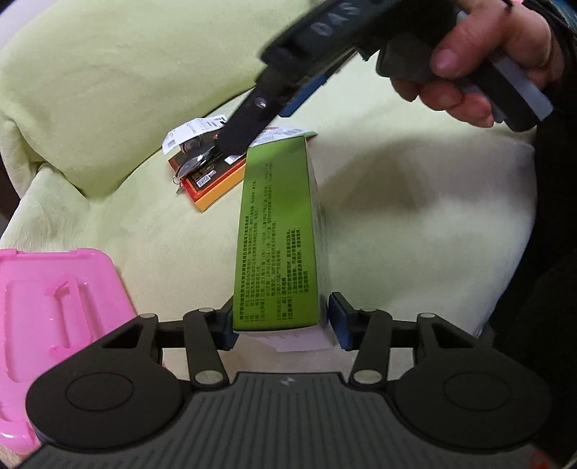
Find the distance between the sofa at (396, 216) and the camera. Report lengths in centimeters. approximately 20.0cm
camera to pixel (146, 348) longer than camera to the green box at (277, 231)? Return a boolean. false
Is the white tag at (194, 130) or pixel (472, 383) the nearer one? pixel (472, 383)
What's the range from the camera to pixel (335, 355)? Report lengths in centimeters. approximately 15.9cm
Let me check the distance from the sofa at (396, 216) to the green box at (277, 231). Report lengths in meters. approximately 0.120m
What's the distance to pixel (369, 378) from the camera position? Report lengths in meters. approximately 0.059m
